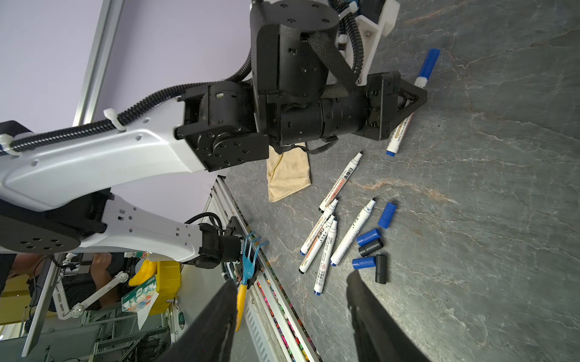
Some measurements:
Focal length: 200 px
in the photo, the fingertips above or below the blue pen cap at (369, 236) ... below
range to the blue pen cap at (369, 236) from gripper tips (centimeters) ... 23.4
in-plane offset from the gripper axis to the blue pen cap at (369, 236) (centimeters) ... right by 11.4; down by 12.3
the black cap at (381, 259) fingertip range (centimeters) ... 23.0
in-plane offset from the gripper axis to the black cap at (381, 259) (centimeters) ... right by 12.4; down by 13.7
